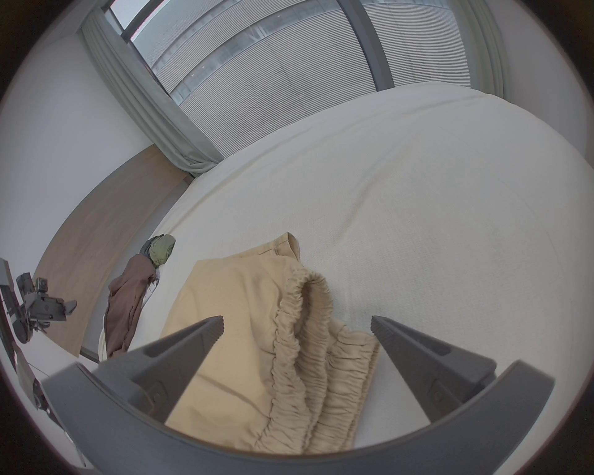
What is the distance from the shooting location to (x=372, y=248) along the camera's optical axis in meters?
0.151

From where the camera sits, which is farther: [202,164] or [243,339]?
[202,164]

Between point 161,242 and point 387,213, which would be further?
point 161,242

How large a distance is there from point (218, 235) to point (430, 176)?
1.248ft

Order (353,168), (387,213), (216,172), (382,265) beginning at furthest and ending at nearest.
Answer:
(216,172)
(353,168)
(387,213)
(382,265)

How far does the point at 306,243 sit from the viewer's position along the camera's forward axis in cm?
19.4

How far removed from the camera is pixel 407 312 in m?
0.102

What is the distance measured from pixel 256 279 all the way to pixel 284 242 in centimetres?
6.1

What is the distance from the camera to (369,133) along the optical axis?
315 millimetres

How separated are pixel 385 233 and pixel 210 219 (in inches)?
16.01

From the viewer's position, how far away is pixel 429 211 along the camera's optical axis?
0.464 ft

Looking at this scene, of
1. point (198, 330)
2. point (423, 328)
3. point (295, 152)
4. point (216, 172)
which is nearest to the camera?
point (198, 330)

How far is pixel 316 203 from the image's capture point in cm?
23.4

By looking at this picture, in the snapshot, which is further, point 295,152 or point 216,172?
point 216,172

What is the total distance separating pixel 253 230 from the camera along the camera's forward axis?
26.5 centimetres

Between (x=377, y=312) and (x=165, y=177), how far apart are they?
1.434 meters

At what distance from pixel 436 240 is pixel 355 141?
0.291 m

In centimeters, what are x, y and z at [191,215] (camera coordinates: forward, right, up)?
(53.6, -39.7, 8.7)

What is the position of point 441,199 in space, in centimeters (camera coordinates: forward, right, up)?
(14.0, 16.5, 4.4)

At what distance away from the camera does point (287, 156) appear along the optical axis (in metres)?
0.429

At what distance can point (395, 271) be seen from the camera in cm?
12.6

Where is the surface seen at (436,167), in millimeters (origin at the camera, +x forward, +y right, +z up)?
(169, 198, 100)

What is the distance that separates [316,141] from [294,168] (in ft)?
0.489
